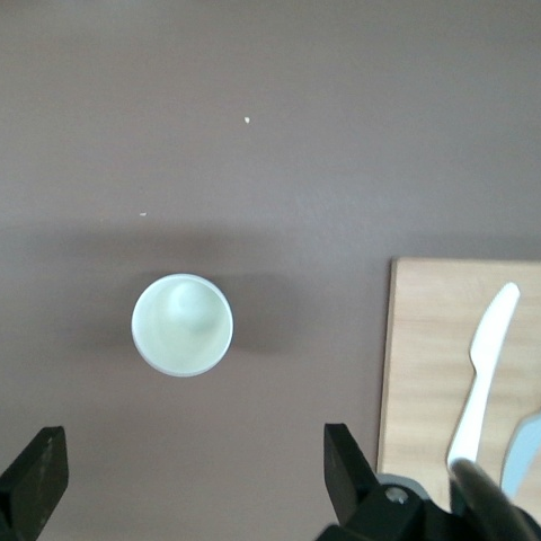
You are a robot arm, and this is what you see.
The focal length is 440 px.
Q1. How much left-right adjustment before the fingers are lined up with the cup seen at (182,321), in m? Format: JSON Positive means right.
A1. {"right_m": -0.025}

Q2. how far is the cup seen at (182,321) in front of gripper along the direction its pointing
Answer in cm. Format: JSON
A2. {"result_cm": 23.7}

